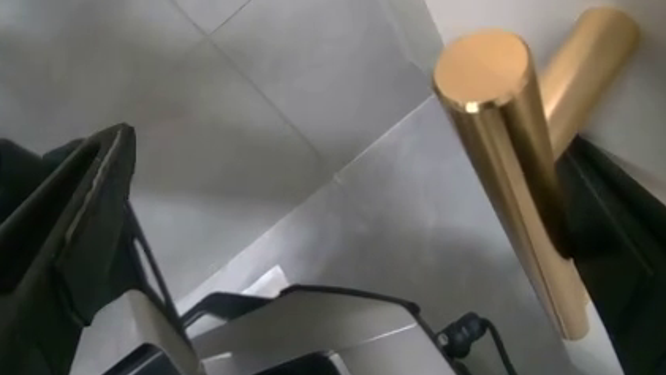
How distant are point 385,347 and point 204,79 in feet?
1.33

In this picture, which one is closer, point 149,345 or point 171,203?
point 149,345

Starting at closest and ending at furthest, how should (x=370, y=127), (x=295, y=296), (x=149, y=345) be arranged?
(x=149, y=345)
(x=295, y=296)
(x=370, y=127)

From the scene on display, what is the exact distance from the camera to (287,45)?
2.276 feet

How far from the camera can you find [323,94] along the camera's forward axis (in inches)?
30.64

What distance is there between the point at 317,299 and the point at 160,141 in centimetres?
32.9

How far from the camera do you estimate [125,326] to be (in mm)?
370

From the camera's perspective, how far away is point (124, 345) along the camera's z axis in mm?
365

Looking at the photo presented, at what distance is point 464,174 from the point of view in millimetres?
837

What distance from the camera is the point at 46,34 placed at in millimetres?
566

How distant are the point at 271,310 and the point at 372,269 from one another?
27.0cm

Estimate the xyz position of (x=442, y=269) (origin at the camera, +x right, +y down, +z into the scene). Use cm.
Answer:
(16.1, 12.2, 79.5)

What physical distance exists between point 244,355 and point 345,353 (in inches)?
4.81

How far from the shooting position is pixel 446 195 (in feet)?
2.75

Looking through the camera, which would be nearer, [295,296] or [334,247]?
[295,296]

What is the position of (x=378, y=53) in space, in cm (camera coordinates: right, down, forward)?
(6.6, -19.9, 75.8)

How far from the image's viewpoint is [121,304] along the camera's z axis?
1.255ft
